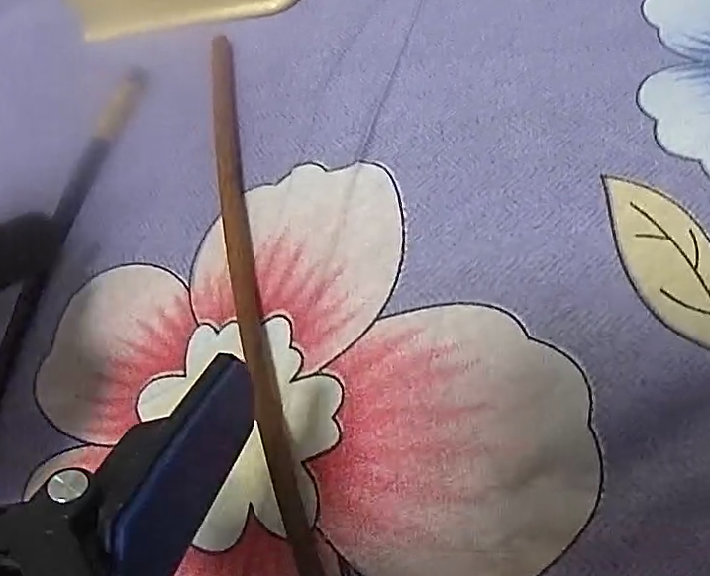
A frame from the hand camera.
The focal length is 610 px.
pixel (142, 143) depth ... 0.223 m
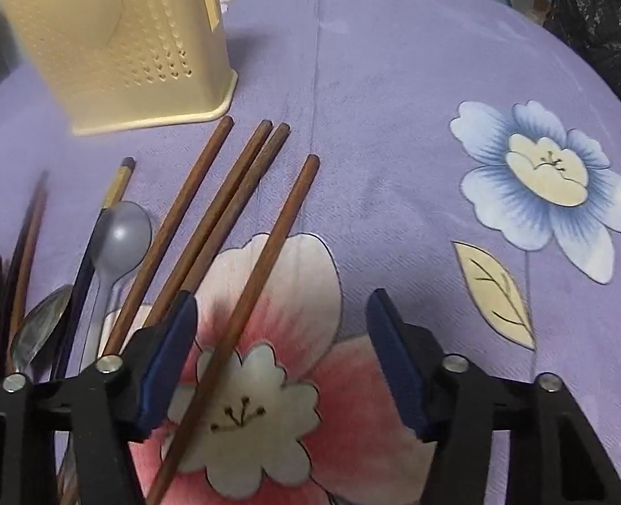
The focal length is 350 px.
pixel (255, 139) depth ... 0.188 m
